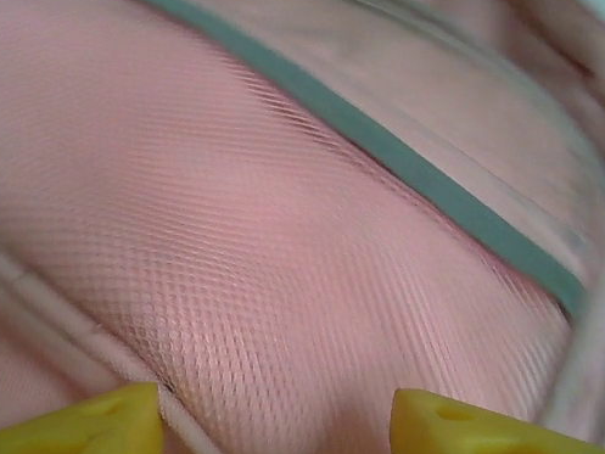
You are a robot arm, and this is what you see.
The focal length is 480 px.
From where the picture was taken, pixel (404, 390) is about 3.5 in away.
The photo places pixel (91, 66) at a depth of 5.0 in.
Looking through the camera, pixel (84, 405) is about 3.0 in away.
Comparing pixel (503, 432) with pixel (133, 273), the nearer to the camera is pixel (503, 432).
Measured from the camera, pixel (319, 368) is 3.9 in away.
